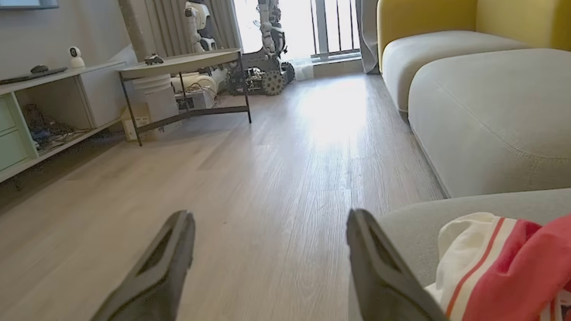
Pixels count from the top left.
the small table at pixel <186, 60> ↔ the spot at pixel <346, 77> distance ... 1.65 m
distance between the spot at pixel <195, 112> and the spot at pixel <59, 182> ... 0.94 m
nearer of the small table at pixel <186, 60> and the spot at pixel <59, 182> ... the spot at pixel <59, 182>
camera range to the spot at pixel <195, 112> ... 2.53 m
